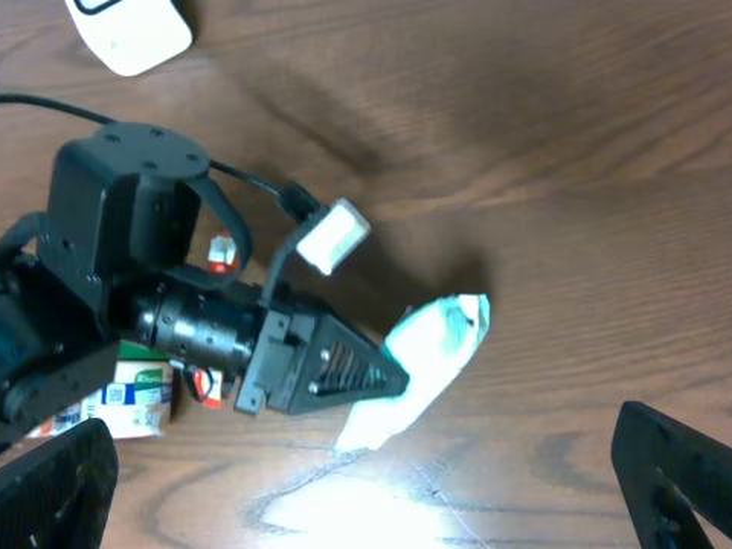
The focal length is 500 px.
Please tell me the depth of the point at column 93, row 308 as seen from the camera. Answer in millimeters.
235mm
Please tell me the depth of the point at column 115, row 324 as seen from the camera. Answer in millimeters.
249mm
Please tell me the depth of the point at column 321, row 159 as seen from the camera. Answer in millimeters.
437mm
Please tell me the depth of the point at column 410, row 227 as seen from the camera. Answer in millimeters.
412mm
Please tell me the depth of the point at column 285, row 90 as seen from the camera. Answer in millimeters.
456mm
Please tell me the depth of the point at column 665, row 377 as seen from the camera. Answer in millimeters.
358mm
